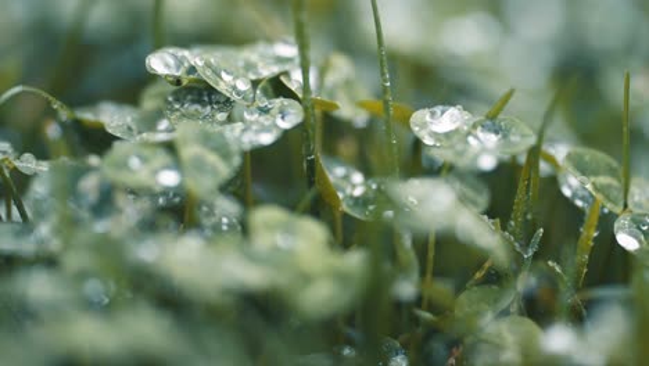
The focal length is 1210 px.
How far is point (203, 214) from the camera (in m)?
0.119
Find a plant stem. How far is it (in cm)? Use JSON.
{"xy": [626, 142], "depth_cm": 12.4}
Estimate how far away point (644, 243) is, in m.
0.126
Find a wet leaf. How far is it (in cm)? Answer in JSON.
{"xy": [443, 214], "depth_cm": 11.5}
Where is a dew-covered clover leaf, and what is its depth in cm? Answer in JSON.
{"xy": [225, 65], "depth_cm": 13.4}
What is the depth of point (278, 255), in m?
0.106
